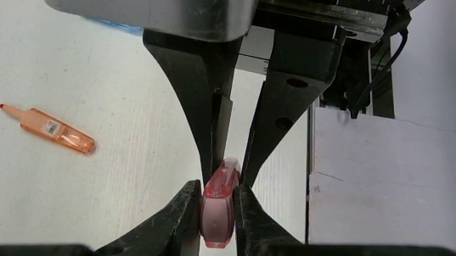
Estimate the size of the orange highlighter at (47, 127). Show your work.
Actual size ≈ 11.9 cm
Edge pixels: (0, 104), (93, 149)
Size in pixels = √((93 − 0)² + (149 − 104)²) = 103 px
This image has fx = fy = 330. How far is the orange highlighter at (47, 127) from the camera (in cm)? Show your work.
Depth = focal length × actual size ÷ size in pixels = 330 × 11.9 ÷ 103 = 38.1 cm
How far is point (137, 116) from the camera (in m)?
0.410
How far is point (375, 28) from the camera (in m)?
0.105
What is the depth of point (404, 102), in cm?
48.1
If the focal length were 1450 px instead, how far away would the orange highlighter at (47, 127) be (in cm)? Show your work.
Depth = focal length × actual size ÷ size in pixels = 1450 × 11.9 ÷ 103 = 167.5 cm
